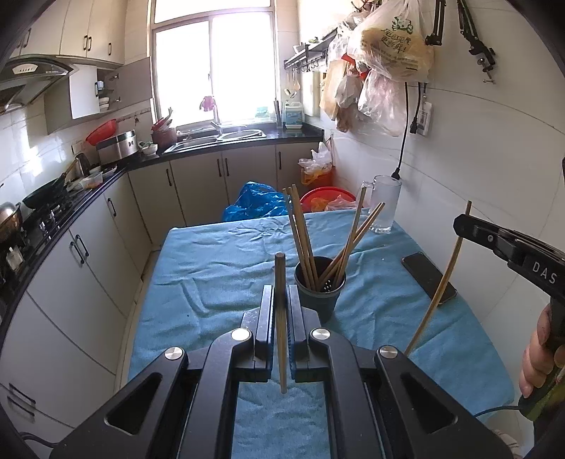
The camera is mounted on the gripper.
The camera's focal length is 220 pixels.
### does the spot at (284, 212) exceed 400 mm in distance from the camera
Yes

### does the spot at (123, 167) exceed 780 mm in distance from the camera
Yes

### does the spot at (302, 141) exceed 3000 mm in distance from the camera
No

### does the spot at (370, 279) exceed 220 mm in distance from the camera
Yes

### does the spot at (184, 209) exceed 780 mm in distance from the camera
Yes

